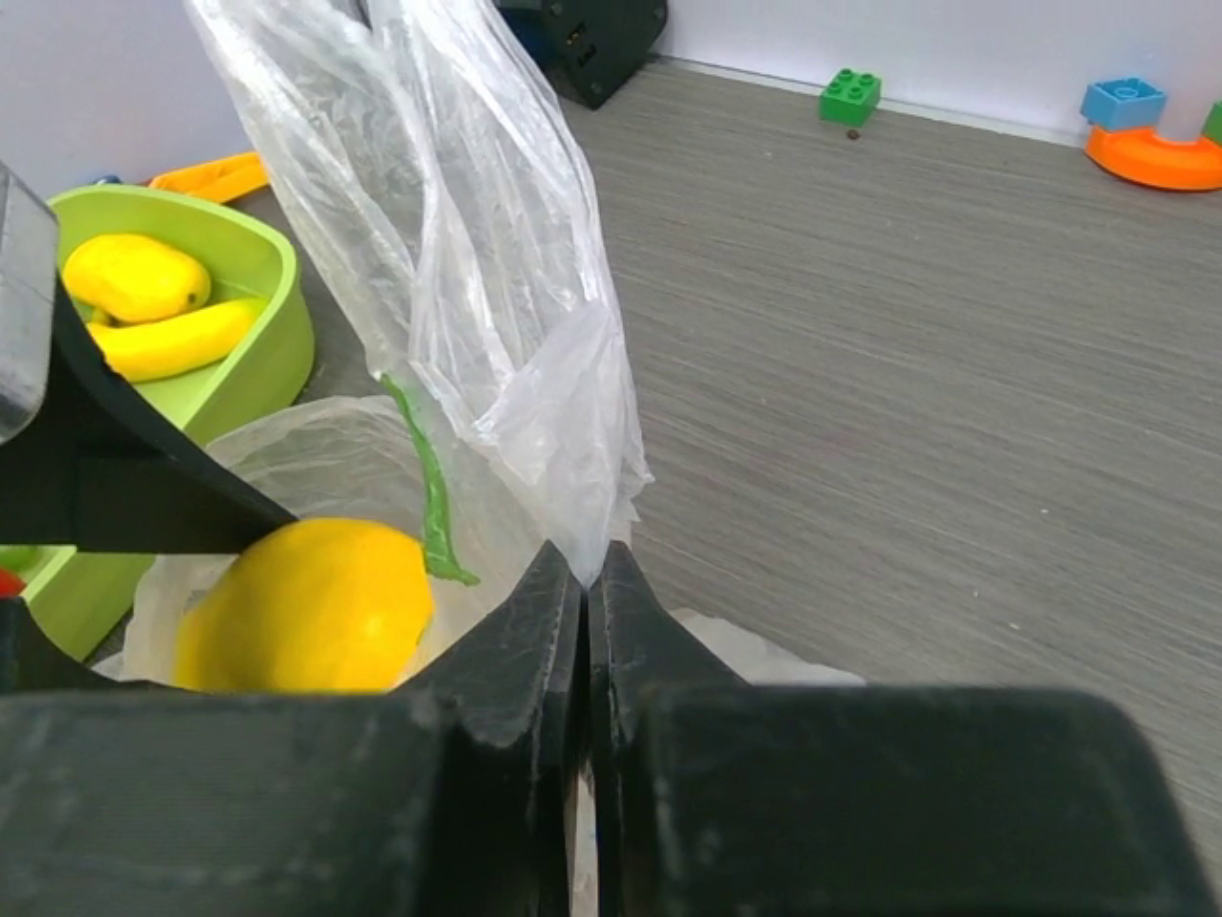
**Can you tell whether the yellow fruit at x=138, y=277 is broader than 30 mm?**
yes

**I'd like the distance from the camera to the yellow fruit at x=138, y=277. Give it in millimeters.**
about 574 mm

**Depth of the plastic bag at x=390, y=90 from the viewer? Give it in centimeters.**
about 14.6 cm

